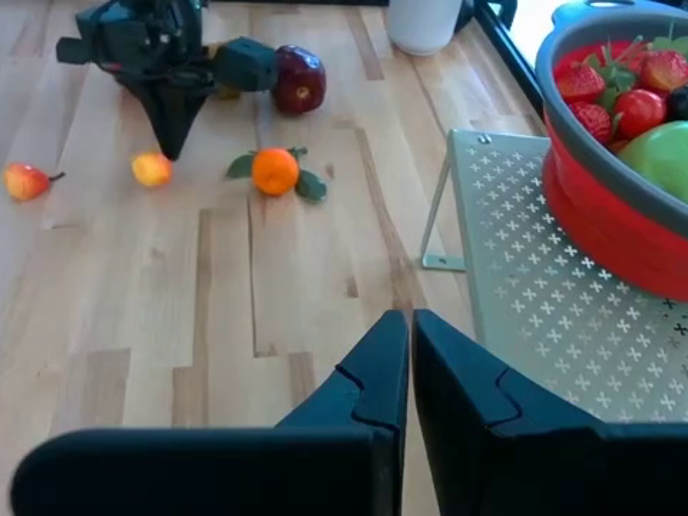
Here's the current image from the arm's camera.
Is point (x=625, y=318) out past 50 centimetres from the camera? Answer in JSON.
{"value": false}

Tell me the distance between the camera and point (x=632, y=314). [centimetres] Answer in JSON.
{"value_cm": 23}

How far is point (x=212, y=175) away from point (x=632, y=314)? [centimetres] Answer in JSON.
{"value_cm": 38}

Give me the range from the camera to point (x=604, y=361). [centimetres] Answer in JSON.
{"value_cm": 21}

Work out which of point (x=617, y=255) and point (x=288, y=177) is closer to the camera. Answer in JSON.
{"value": "point (x=617, y=255)"}

How far is point (x=49, y=50) from where the picture was taken? [centimetres] Answer in JSON.
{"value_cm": 57}

